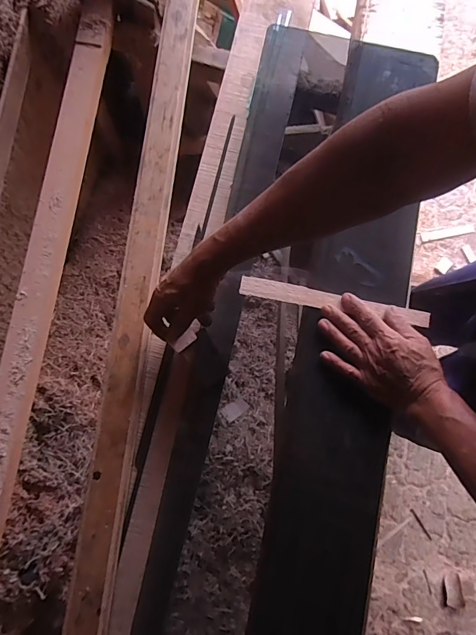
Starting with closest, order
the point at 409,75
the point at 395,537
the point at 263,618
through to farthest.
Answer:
the point at 263,618, the point at 409,75, the point at 395,537

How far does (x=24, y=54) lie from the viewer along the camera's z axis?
0.699m

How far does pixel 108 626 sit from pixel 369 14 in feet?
3.182

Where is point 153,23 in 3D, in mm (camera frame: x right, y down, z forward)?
(-155, -543, 718)

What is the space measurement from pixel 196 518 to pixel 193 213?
0.766 m

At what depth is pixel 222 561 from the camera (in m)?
1.007

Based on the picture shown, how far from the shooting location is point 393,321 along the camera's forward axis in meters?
0.527

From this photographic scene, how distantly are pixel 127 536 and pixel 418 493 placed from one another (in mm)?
944

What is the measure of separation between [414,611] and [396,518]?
23.6 centimetres

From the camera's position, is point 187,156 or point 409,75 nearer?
point 409,75

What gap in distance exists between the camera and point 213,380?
1.810ft

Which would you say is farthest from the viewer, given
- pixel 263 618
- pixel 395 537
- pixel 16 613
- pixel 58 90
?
pixel 395 537

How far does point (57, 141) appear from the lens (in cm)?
65.8

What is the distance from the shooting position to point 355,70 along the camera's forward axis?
611 mm

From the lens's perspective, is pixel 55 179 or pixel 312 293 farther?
pixel 55 179

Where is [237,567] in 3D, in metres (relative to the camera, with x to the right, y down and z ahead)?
(-0.002, 0.652, 1.020)

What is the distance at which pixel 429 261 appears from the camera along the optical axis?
1.251m

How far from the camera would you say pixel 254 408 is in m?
1.104

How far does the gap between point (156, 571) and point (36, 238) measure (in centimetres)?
78.8

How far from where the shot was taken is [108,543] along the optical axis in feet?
1.708

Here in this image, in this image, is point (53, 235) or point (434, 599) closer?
point (53, 235)

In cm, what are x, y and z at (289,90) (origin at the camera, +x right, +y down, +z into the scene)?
(8.7, -38.2, 65.5)

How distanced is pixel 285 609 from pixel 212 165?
64.7 cm
